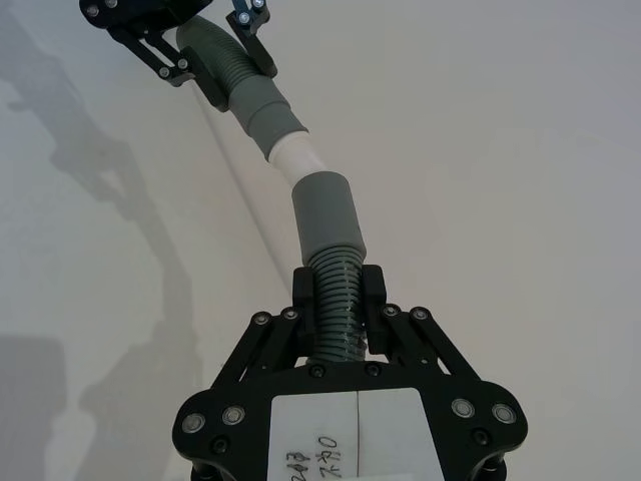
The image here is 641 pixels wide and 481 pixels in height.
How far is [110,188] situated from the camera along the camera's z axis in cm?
30.3

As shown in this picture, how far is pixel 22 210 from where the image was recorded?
0.956ft

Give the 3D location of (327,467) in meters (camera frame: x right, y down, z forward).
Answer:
(0.002, 0.057, 0.098)

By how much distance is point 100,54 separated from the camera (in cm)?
30.8

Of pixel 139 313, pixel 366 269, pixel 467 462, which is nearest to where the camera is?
pixel 467 462

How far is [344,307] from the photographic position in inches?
6.55

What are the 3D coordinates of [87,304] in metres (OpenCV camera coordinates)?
(-0.175, 0.048, 0.296)

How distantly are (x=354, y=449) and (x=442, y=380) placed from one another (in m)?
0.033

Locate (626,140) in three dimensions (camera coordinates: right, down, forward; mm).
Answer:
(303, -99, 385)

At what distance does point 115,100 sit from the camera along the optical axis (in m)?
0.308

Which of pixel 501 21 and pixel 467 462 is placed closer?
pixel 467 462

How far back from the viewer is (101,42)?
1.013 ft

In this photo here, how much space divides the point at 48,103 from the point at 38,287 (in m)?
0.140

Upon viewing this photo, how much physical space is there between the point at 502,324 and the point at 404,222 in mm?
132

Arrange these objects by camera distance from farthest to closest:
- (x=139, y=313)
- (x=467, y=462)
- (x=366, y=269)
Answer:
(x=139, y=313), (x=366, y=269), (x=467, y=462)

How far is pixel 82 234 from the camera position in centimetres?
29.8

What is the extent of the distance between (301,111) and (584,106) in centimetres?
27.7

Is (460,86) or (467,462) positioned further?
(460,86)

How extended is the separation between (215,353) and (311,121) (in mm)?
213

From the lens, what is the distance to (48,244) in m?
0.294

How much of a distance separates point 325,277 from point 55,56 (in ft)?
0.955

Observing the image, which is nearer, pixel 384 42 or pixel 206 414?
pixel 206 414

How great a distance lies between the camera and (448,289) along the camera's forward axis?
358 mm
